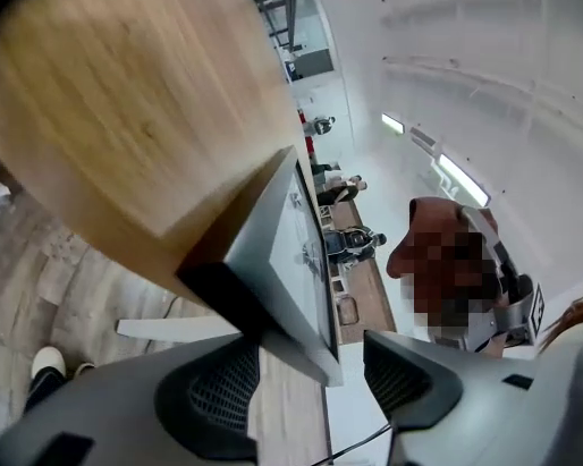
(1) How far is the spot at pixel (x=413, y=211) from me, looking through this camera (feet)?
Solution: The spot at pixel (x=413, y=211) sits about 0.5 ft away.
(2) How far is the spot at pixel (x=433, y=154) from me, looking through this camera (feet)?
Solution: The spot at pixel (x=433, y=154) sits about 7.7 ft away.
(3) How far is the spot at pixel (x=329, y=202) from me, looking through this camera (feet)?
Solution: The spot at pixel (x=329, y=202) sits about 12.0 ft away.
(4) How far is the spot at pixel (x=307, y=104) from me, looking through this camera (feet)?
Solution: The spot at pixel (x=307, y=104) sits about 14.7 ft away.
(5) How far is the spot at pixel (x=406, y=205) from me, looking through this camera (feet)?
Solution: The spot at pixel (x=406, y=205) sits about 12.2 ft away.
